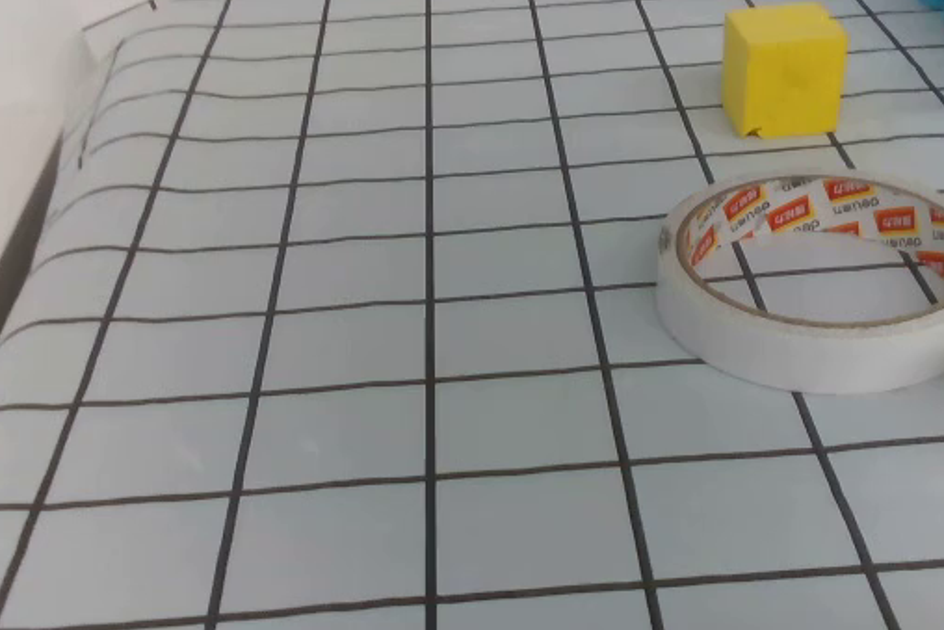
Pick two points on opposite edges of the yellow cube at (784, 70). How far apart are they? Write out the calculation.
Real size ~ 4.5 cm
Endpoints: (723, 70), (842, 70)
Size in the image = 842 - 723 = 119 px
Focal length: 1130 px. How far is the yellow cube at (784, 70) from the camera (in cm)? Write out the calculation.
Depth = focal length * real size / size in the image = 1130 * 4.5 / 119 = 42.7 cm
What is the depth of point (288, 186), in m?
0.42
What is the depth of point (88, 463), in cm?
30.1
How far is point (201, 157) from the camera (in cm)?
44.1
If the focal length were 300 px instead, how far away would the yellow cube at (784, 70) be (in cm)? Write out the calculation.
Depth = focal length * real size / size in the image = 300 * 4.5 / 119 = 11.3 cm
